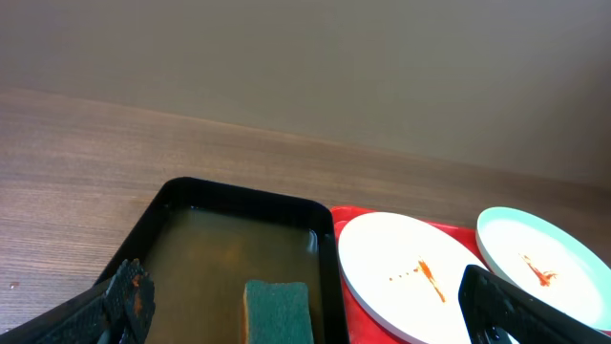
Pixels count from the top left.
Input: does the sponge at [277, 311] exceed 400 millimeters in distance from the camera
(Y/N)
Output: N.
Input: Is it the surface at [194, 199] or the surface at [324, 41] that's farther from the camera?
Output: The surface at [324, 41].
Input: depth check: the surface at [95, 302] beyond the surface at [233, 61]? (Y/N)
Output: N.
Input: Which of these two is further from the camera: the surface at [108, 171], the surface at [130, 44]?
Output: The surface at [130, 44].
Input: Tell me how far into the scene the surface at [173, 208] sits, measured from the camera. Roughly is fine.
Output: Around 350 millimeters.
